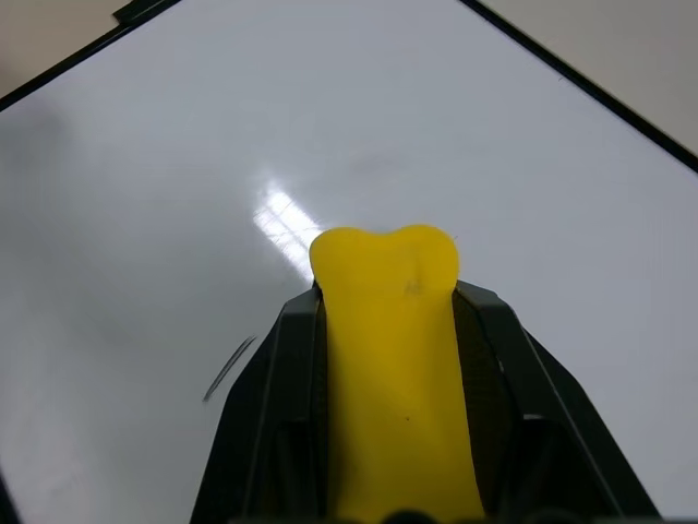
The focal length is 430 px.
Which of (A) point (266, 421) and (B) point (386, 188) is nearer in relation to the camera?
(A) point (266, 421)

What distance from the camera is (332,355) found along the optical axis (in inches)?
3.37

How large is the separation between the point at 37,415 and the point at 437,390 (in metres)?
0.098

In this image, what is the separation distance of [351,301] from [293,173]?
0.192ft

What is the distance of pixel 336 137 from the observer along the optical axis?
13.7 cm

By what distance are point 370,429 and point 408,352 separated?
1.7 centimetres

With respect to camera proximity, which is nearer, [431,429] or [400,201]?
[431,429]

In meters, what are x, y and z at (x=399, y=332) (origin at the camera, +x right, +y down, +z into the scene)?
(0.011, 0.014, 0.088)

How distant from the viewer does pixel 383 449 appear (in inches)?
3.05

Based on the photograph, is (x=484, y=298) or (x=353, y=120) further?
(x=353, y=120)

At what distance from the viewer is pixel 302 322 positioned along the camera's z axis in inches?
3.09

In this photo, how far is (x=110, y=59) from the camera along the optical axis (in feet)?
0.495

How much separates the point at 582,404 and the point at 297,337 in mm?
46

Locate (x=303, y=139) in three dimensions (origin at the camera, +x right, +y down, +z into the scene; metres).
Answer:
(-0.013, -0.039, 0.137)

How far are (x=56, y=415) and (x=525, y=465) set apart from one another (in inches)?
4.22

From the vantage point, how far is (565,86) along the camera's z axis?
5.50 inches

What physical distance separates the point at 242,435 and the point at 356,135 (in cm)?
10.1

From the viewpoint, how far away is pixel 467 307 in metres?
0.084

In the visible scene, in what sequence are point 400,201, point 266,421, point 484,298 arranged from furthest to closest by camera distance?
point 400,201
point 484,298
point 266,421

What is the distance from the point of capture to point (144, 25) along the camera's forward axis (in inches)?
6.12

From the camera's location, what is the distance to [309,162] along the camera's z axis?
0.442 ft

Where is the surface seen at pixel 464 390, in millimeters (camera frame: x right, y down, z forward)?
(23, 25, 83)

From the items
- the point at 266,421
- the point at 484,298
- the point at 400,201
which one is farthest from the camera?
the point at 400,201
